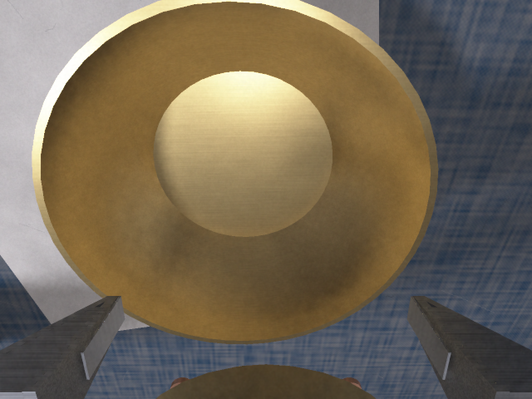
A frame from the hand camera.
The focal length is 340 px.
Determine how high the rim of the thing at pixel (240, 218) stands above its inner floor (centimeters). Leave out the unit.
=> 6
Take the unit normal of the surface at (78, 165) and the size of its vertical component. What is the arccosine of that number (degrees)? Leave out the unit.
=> 67
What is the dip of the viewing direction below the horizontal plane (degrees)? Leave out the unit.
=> 60
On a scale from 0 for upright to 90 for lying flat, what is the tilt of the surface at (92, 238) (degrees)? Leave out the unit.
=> 19
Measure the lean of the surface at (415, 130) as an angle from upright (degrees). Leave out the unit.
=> 9
